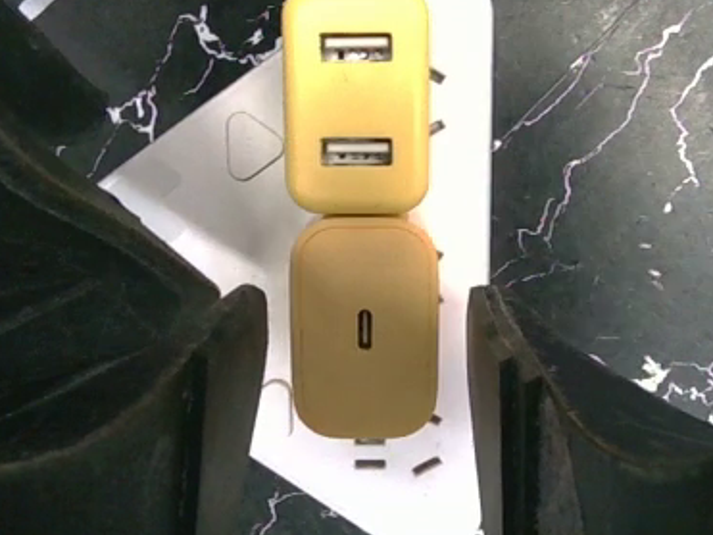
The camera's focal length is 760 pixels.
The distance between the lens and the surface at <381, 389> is 0.143 m.
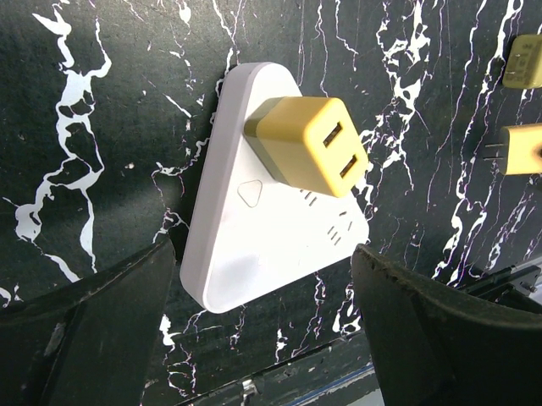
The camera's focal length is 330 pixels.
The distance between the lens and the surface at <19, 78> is 0.142 m.
